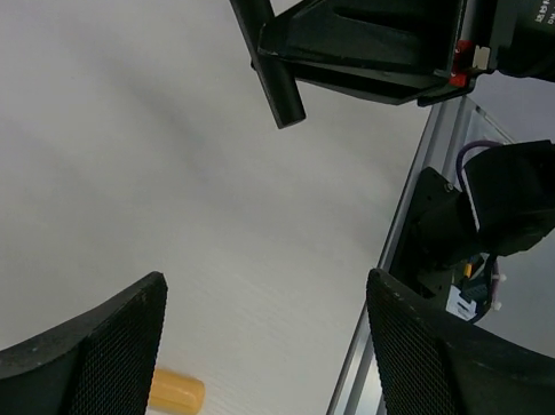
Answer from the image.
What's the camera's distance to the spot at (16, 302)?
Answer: About 27.2 cm.
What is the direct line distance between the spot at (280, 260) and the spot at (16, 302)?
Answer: About 20.3 cm.
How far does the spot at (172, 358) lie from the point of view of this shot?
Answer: About 30.6 cm.
